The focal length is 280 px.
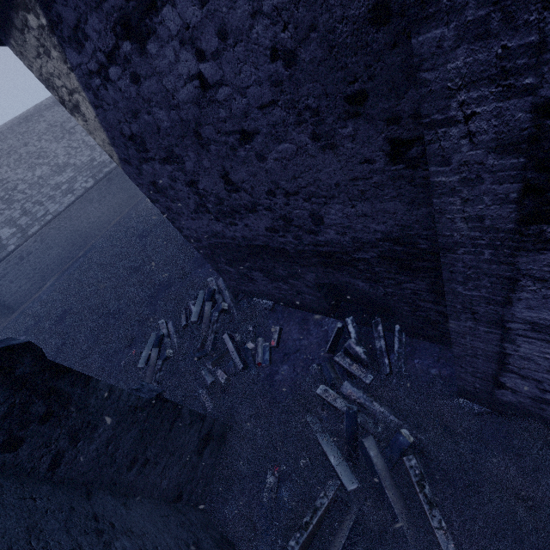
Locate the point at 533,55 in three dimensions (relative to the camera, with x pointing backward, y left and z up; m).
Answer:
(-1.11, -1.04, 0.88)

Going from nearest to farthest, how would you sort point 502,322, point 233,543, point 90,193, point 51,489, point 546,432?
point 502,322 → point 51,489 → point 546,432 → point 233,543 → point 90,193

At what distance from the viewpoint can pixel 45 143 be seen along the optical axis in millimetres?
21891

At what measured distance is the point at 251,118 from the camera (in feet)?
9.67

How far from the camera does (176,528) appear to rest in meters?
3.62

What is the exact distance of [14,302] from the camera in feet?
62.5

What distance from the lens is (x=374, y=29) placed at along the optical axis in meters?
1.87

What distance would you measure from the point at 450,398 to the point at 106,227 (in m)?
25.2

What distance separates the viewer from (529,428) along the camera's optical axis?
3430mm

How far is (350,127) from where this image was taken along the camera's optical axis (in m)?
2.49

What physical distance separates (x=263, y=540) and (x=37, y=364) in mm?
3822

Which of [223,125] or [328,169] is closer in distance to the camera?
[328,169]

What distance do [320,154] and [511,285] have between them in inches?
80.0

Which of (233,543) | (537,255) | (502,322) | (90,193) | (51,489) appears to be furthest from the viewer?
(90,193)

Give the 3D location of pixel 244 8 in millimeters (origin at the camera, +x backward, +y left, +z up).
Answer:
(-2145, 238, 2081)

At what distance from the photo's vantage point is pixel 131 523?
3.14m

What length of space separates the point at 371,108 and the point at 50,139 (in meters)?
29.0

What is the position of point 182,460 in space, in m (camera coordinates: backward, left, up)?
(-4.38, 1.47, -2.95)

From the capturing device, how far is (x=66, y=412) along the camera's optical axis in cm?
313

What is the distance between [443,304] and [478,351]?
1.06 meters

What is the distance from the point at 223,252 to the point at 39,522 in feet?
15.9

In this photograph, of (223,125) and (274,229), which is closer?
(223,125)

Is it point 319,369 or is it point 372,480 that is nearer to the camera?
point 372,480
